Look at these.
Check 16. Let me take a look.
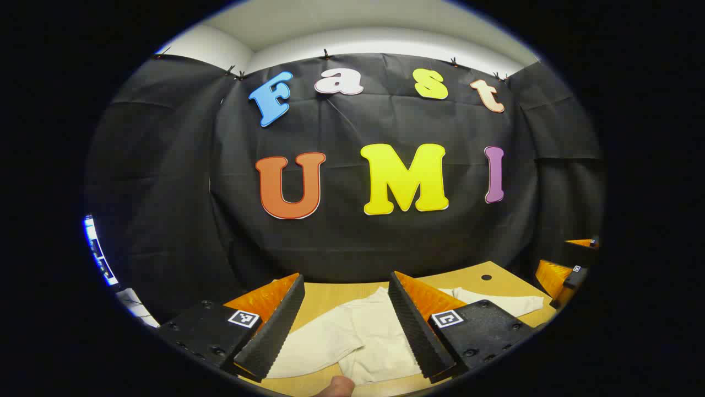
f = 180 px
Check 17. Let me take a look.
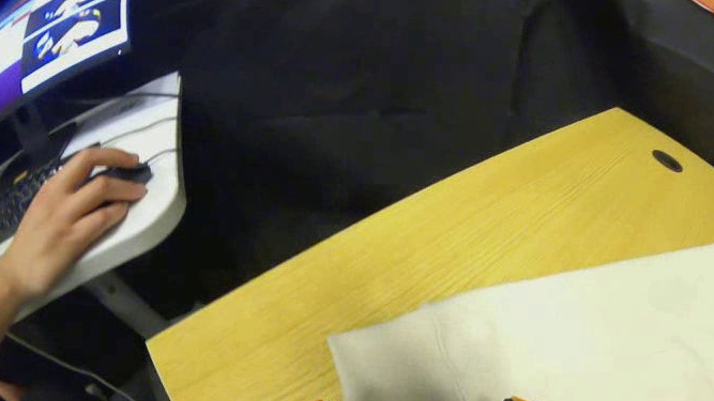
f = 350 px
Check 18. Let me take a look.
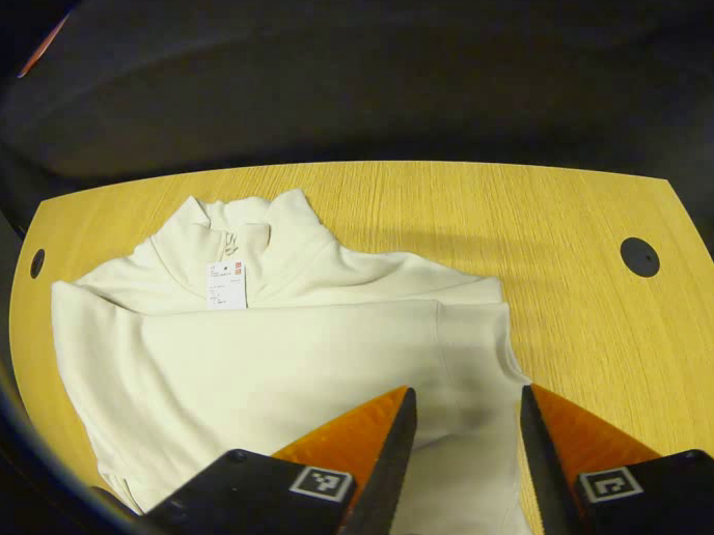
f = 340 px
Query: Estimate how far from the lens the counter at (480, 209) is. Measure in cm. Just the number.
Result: 33.7
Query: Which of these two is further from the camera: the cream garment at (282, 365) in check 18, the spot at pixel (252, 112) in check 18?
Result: spot at pixel (252, 112) in check 18
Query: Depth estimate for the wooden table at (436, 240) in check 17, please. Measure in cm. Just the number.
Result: 22.2
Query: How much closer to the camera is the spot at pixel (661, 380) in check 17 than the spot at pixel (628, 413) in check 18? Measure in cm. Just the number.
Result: 9.7
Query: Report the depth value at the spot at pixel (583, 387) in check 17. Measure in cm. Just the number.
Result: 12.8
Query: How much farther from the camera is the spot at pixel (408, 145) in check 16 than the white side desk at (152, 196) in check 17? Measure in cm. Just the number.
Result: 34.1
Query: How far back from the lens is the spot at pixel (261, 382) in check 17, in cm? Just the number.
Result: 14.8
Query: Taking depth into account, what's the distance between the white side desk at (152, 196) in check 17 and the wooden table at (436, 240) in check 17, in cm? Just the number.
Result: 25.1
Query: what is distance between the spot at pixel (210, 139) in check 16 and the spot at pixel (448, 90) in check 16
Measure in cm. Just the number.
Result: 122.3
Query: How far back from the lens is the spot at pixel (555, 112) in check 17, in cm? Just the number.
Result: 65.5
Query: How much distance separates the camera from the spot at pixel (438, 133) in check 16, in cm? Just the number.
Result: 61.2
